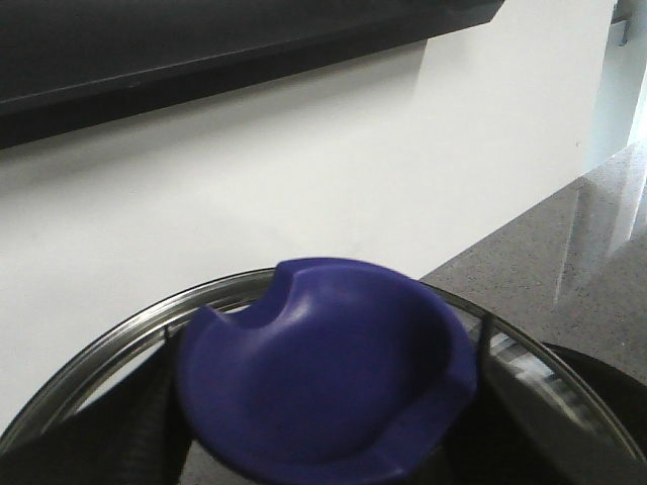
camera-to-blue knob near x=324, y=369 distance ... 3.9 inches
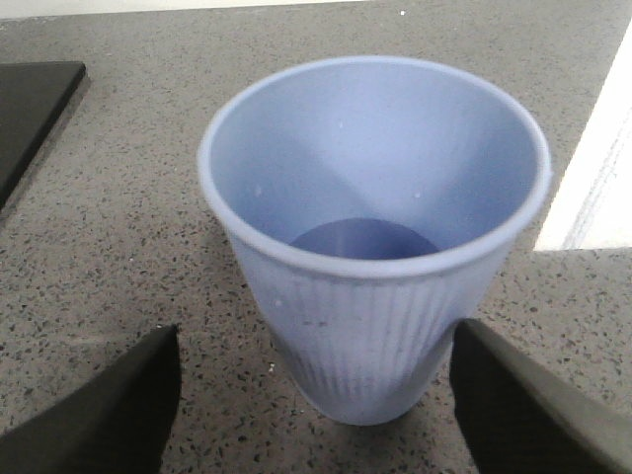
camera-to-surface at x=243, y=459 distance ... 6.6 inches
